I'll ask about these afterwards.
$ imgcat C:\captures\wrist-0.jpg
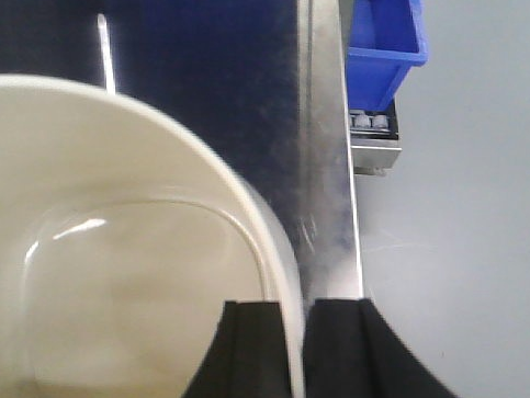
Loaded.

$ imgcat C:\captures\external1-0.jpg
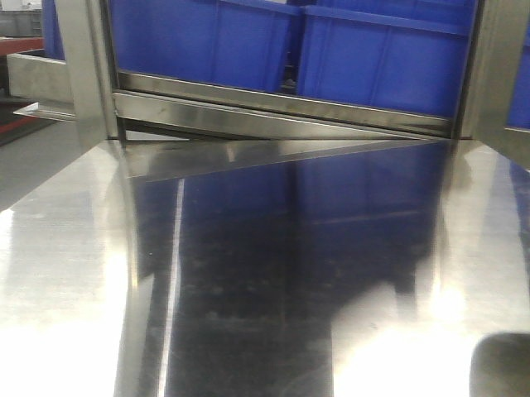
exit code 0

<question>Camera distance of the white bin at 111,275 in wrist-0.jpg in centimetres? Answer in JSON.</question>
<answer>{"estimate_cm": 19.8}</answer>
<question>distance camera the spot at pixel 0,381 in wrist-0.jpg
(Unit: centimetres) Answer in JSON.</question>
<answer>{"estimate_cm": 18.2}</answer>
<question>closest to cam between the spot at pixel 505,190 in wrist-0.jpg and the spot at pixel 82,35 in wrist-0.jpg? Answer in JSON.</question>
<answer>{"estimate": "spot at pixel 82,35 in wrist-0.jpg"}</answer>
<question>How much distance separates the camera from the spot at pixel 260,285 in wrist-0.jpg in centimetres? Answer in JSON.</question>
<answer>{"estimate_cm": 18.9}</answer>
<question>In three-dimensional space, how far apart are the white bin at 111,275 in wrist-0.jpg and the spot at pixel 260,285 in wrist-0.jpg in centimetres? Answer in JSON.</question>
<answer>{"estimate_cm": 5.4}</answer>
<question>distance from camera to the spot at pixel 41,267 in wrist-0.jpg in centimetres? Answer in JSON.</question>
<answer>{"estimate_cm": 19.3}</answer>
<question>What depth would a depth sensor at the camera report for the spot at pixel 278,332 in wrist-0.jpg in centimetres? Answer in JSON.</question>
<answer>{"estimate_cm": 10.1}</answer>
